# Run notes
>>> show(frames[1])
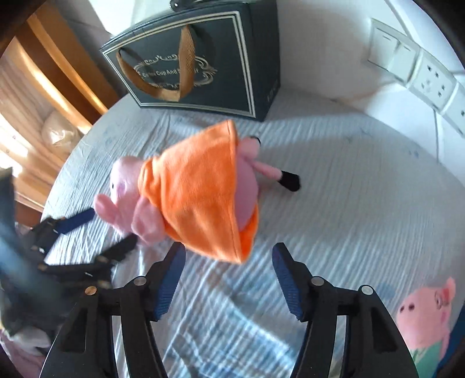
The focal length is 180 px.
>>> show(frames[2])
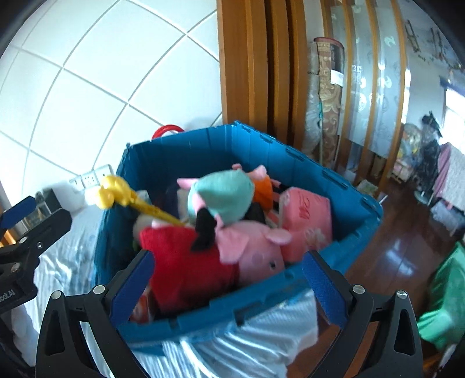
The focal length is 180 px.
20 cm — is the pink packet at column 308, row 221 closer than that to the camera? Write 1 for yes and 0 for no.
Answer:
0
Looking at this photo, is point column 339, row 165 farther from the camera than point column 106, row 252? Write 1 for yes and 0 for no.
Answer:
1
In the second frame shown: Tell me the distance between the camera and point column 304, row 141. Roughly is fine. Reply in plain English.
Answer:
The camera sees point column 304, row 141 at a depth of 101 cm.
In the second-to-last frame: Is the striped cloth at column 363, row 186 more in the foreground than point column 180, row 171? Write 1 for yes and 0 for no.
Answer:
0
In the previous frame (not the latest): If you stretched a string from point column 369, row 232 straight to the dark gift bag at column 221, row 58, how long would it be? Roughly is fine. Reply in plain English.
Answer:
distance from point column 369, row 232 to the dark gift bag at column 221, row 58 is roughly 27 cm
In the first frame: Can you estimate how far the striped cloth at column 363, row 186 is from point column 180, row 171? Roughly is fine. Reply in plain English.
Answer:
Between point column 180, row 171 and the striped cloth at column 363, row 186, the distance is 22 cm.
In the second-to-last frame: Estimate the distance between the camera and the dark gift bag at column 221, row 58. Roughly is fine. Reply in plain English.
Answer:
The dark gift bag at column 221, row 58 appears at a camera distance of 16 cm.
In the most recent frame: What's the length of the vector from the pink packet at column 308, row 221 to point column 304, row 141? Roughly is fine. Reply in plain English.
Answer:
As the crow flies, the pink packet at column 308, row 221 to point column 304, row 141 is 92 cm.
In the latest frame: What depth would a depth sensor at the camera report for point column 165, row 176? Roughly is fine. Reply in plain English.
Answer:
Looking through the camera, point column 165, row 176 is about 61 cm away.
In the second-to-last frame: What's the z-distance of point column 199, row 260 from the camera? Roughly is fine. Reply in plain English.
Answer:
Seen from the camera, point column 199, row 260 lies at a depth of 19 cm.
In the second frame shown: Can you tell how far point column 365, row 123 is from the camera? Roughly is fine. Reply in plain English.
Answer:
Relative to the camera, point column 365, row 123 sits at a depth of 92 cm.
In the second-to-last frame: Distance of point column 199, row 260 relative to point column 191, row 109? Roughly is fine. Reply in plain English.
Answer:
The vector from point column 191, row 109 to point column 199, row 260 has a length of 24 cm.
